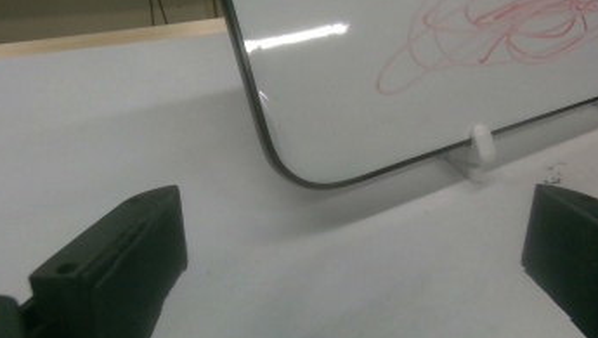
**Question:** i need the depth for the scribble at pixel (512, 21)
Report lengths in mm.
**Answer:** About 230 millimetres

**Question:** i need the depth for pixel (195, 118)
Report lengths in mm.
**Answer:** About 279 millimetres

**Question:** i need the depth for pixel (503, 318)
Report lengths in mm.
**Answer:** About 162 millimetres

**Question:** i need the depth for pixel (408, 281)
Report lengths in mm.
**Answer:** About 176 millimetres

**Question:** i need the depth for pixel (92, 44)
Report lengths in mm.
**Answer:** About 425 millimetres

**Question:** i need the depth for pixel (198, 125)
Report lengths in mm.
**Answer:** About 273 millimetres

